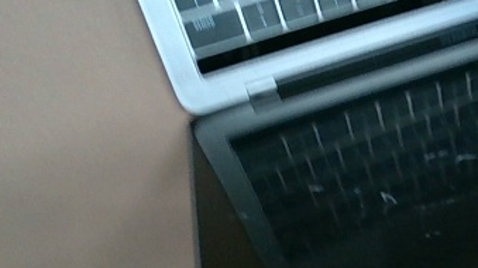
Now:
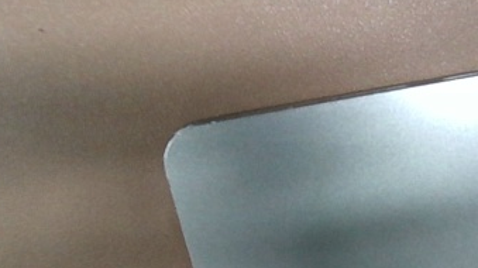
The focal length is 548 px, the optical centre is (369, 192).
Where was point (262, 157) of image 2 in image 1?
out of view
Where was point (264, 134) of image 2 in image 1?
out of view
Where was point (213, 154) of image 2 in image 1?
out of view
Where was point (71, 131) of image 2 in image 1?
out of view
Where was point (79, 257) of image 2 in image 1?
out of view
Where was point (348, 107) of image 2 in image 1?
out of view
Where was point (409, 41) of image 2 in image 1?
out of view
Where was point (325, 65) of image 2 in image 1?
out of view
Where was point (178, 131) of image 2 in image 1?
out of view
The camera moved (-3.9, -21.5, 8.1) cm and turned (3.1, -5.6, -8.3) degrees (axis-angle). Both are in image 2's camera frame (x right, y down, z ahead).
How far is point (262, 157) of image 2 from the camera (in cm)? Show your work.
Match in image 1: out of view, so can't triangulate
Depth by eye ≈ 14.1 cm
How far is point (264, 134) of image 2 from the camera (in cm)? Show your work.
Match in image 1: out of view, so can't triangulate
Depth by eye ≈ 14.0 cm
